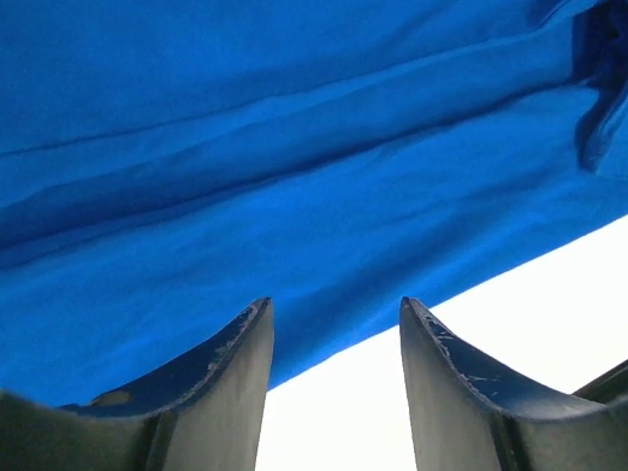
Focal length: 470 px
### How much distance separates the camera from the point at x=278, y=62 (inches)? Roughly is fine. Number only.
7

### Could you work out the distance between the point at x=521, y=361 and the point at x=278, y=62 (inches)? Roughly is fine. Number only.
10

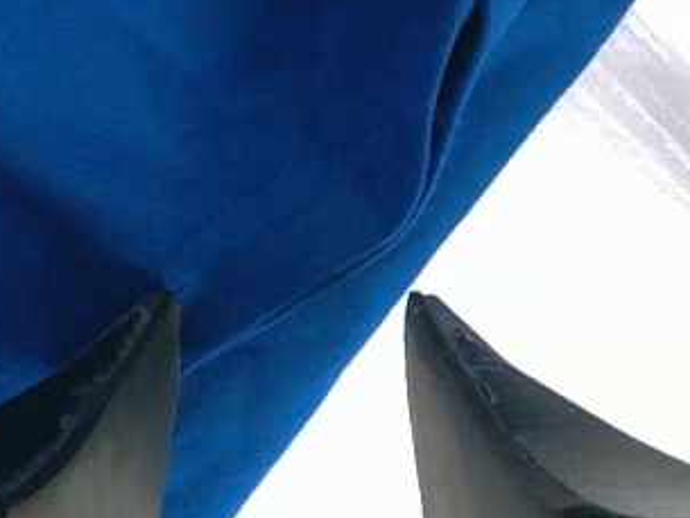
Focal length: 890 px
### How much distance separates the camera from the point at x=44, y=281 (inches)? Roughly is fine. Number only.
5

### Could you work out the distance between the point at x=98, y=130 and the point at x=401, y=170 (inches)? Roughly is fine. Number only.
2

